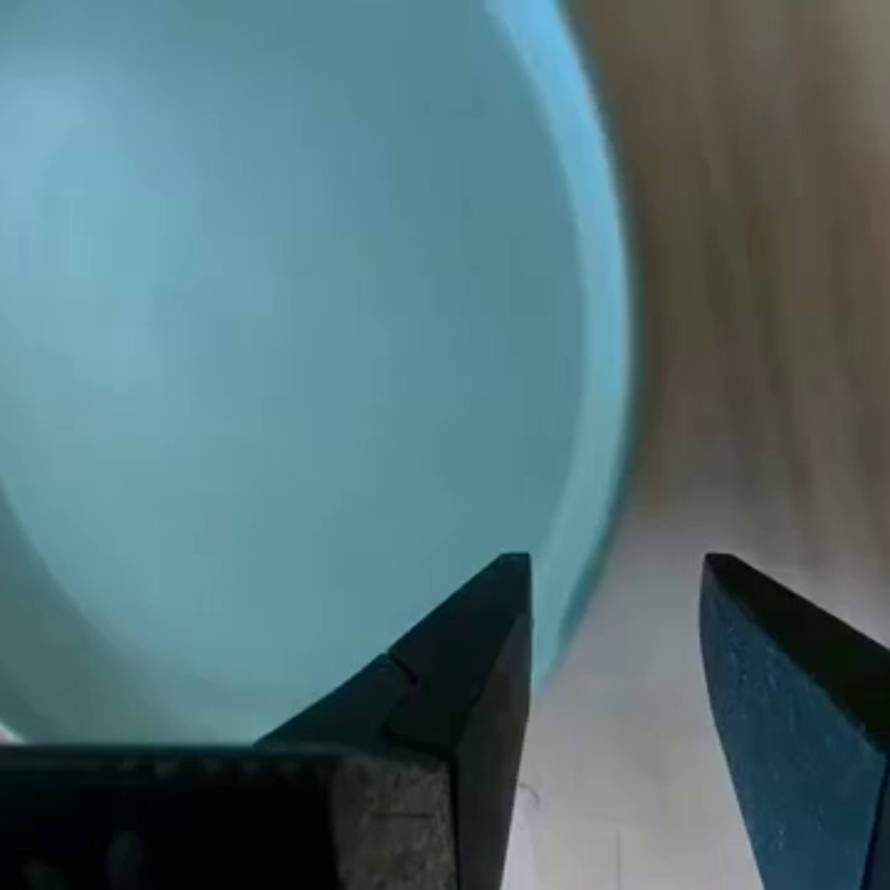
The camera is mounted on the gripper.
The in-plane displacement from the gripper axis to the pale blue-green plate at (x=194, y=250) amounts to 7.8 cm left and 4.0 cm up.
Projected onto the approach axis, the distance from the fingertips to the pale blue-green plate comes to 5.6 cm.
